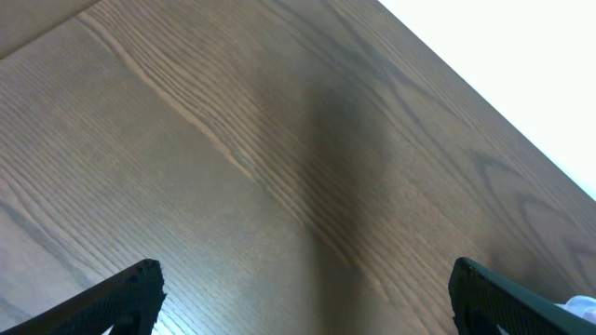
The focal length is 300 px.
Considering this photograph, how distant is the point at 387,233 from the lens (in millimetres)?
390

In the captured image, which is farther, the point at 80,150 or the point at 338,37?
the point at 338,37

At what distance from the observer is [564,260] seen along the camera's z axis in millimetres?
446

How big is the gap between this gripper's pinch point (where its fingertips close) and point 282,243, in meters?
0.266

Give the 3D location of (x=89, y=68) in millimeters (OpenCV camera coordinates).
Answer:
(-247, -117, 351)

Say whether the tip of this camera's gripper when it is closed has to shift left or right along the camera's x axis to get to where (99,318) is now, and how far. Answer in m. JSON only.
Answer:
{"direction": "left", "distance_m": 0.045}

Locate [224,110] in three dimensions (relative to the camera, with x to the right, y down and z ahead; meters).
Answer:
(-0.094, -0.072, 0.378)

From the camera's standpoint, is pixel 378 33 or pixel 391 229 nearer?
pixel 391 229

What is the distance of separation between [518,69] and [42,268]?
0.624m

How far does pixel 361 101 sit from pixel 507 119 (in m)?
0.255

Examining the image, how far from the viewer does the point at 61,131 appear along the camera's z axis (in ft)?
1.075

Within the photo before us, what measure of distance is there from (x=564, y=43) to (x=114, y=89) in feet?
1.793

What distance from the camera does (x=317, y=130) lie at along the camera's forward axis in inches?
15.79

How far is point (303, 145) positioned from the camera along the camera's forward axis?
0.391 m

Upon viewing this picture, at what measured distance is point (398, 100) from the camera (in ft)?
1.456

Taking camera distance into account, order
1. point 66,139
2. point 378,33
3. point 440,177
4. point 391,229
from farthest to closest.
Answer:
point 378,33
point 440,177
point 391,229
point 66,139

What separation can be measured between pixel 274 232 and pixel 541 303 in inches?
12.07

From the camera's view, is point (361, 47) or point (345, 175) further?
point (361, 47)

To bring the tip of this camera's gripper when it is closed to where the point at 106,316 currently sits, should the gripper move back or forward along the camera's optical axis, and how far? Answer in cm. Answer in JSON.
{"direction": "back", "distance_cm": 2.5}

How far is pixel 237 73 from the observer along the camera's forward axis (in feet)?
1.292

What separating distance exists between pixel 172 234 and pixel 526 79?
51.0cm

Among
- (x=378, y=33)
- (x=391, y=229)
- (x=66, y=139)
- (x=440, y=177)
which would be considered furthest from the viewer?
(x=378, y=33)

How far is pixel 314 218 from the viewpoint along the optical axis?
1.218 ft

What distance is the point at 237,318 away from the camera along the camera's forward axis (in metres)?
0.324

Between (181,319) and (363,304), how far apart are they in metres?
0.205

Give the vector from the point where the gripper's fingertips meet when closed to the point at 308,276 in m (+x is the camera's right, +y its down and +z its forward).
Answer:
(0.011, 0.093, 0.258)

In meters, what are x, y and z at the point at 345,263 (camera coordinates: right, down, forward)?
(0.055, 0.116, 0.367)
